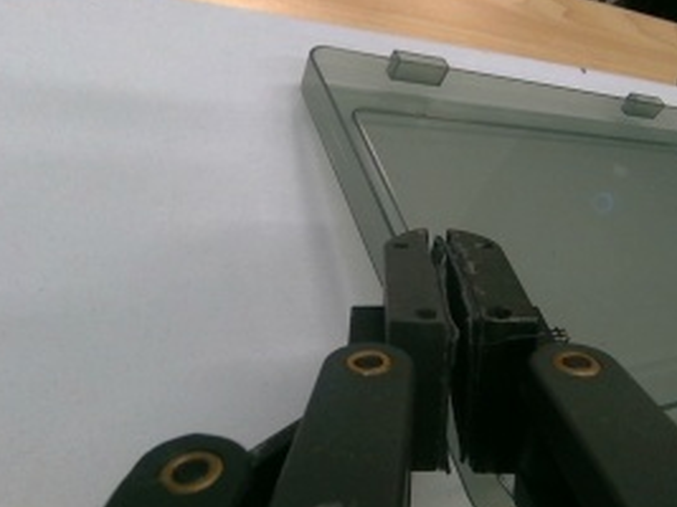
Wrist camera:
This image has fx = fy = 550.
From the spot at (647, 328), how far is the lid at (614, 239), in m? 0.036 m
closer one? the spot at (505, 105) / the spot at (647, 328) The spot at (647, 328)
From the camera's point of view, which is nearer: the spot at (145, 148) or the lid at (614, 239)? The spot at (145, 148)
what is distance of the spot at (602, 333) to the camera
(in m) 0.162 m
How far from the camera would you say the spot at (303, 275) is, in m? 0.139 m
In this picture, how far from the camera is the spot at (310, 138), in m? 0.165 m
Please verify whether the lens is less than 0.027 m from the spot at (381, 422). No
How far would I have to move to get from the spot at (381, 422) to the spot at (303, 275) in a straight line, in m? 0.081 m
